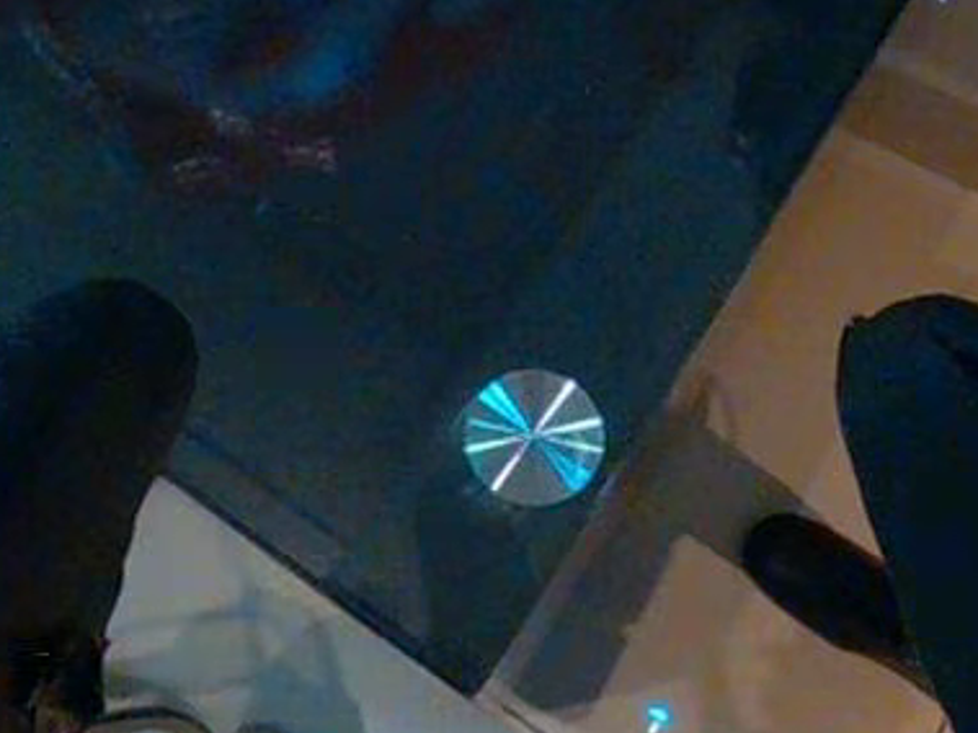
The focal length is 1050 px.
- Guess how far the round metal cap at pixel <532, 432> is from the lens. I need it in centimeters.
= 21.1
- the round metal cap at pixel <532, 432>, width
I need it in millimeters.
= 29
